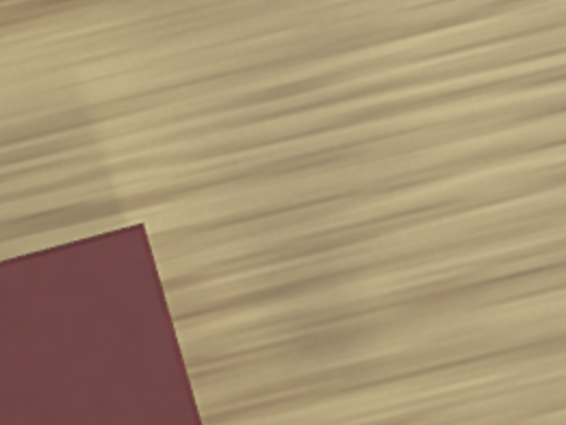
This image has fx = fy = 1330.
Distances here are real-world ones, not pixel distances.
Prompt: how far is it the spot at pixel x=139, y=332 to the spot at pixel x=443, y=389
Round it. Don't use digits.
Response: Five centimetres

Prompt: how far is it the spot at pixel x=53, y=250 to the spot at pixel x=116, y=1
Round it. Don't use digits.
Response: Five centimetres

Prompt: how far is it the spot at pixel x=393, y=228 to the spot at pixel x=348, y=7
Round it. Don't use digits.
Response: Three centimetres

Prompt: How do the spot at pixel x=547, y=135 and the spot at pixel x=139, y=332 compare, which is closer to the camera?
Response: The spot at pixel x=139, y=332

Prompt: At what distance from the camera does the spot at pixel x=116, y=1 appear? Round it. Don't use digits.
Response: Twenty centimetres

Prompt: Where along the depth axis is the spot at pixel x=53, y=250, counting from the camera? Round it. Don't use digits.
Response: Seventeen centimetres

